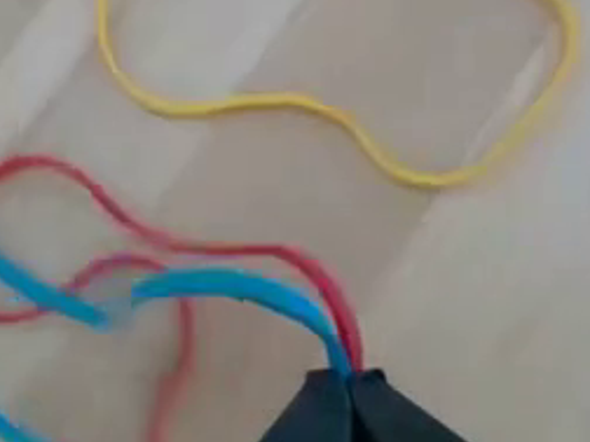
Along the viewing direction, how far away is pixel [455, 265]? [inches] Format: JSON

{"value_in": 6.5}

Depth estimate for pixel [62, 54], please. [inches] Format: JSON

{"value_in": 6.5}

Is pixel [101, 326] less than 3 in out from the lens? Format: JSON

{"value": false}

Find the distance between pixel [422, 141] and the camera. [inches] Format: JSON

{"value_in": 6.6}

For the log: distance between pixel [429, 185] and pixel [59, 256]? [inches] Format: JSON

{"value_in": 3.2}

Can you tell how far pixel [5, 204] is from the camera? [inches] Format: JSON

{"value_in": 6.3}

